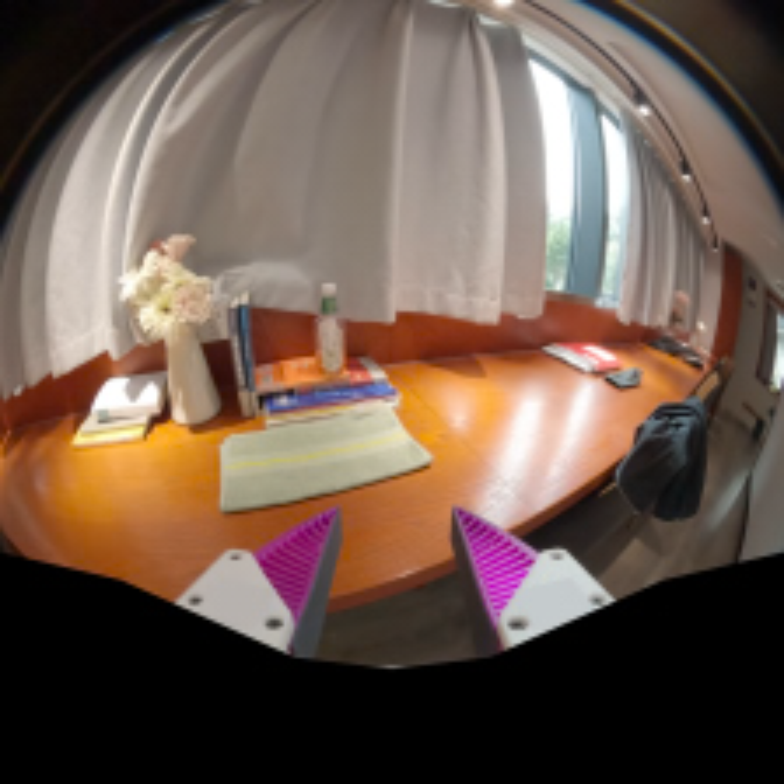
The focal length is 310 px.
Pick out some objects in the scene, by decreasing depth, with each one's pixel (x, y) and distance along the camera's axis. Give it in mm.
1. book: [593, 358]; 968 mm
2. black wallet: [624, 379]; 861 mm
3. book: [295, 372]; 691 mm
4. clear plastic bottle: [330, 330]; 630 mm
5. book: [274, 404]; 613 mm
6. white flower vase: [194, 397]; 551 mm
7. book: [246, 337]; 540 mm
8. book: [236, 334]; 528 mm
9. green striped placemat: [288, 463]; 486 mm
10. white flower bouquet: [162, 295]; 421 mm

